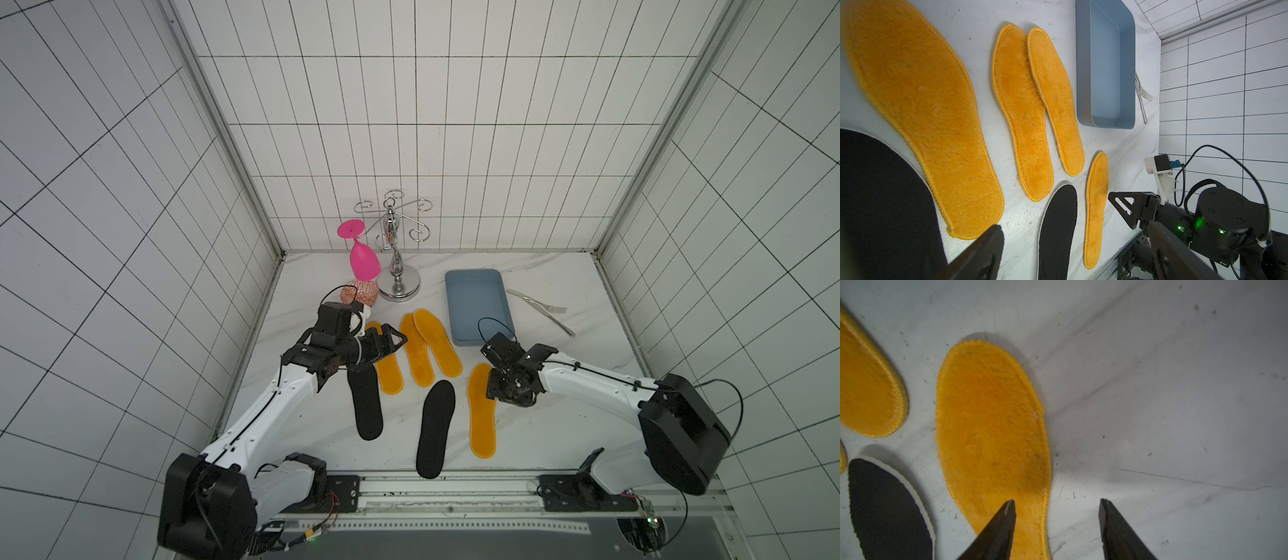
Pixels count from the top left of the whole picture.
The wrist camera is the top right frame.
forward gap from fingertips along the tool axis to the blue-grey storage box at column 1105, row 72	35.3 cm
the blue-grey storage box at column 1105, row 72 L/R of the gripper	Right
